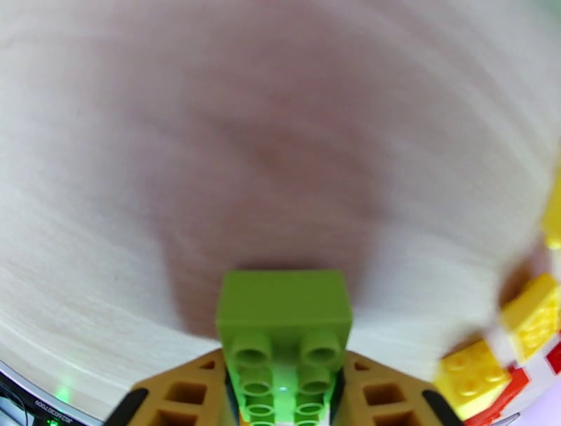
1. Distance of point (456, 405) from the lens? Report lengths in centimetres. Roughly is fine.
Around 10 centimetres.
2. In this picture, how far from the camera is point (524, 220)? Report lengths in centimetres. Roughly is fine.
Maybe 8 centimetres.
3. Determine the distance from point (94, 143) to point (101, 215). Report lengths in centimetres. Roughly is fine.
~2 centimetres
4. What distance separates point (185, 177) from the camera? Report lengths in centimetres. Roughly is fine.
Roughly 7 centimetres.
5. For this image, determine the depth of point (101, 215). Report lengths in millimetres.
Somewhere near 72 millimetres.
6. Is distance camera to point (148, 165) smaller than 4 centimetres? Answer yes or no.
No.
